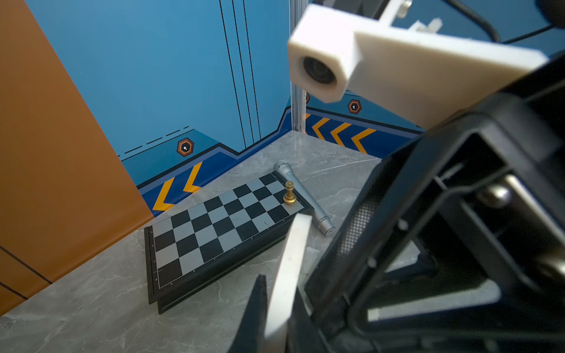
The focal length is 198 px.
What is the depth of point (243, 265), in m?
0.37
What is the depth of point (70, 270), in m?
0.41
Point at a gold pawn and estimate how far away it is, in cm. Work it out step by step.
Location: (289, 193)
Edge pixels: (290, 180), (290, 204)
Apparent size = 204 − 180 = 24 px
Actual size ≈ 5.1 cm
Depth = focal length × actual size / apparent size = 198 × 5.1 / 24 = 42.1 cm
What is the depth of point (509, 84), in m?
0.07
